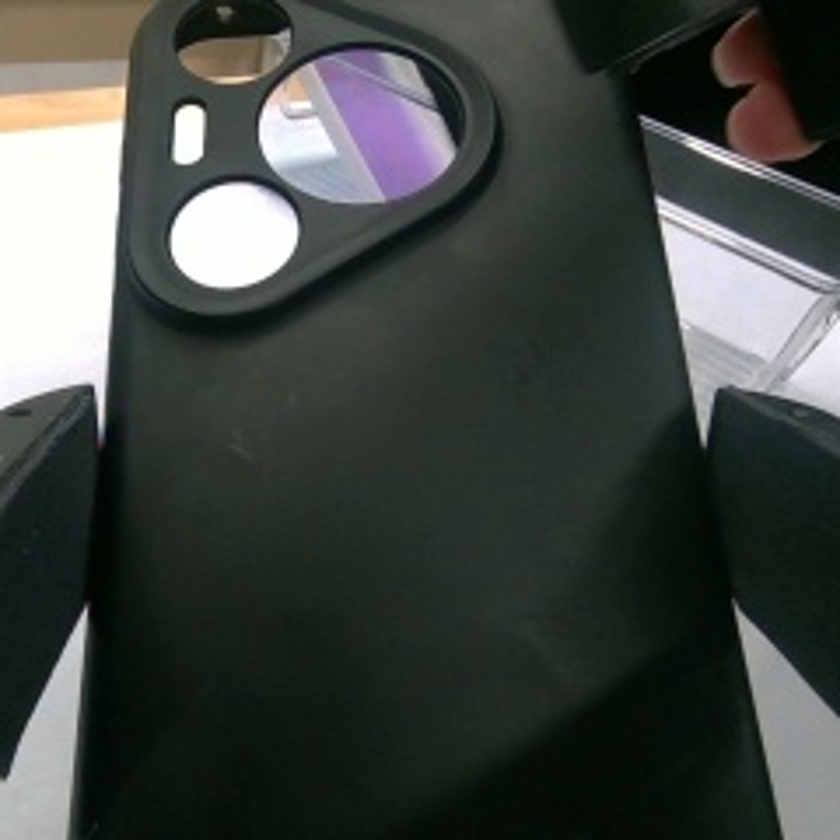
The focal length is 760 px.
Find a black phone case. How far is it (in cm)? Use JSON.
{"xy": [411, 652], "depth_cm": 8.2}
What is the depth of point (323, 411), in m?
0.09
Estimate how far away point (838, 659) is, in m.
0.07
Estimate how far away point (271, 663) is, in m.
0.08
